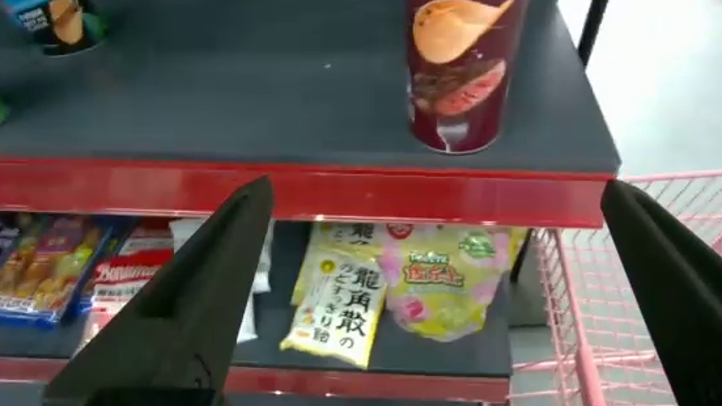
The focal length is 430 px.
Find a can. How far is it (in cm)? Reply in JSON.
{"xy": [466, 4], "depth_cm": 21.0}
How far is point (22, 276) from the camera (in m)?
0.68
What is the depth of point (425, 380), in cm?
60.9
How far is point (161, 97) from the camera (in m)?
0.34
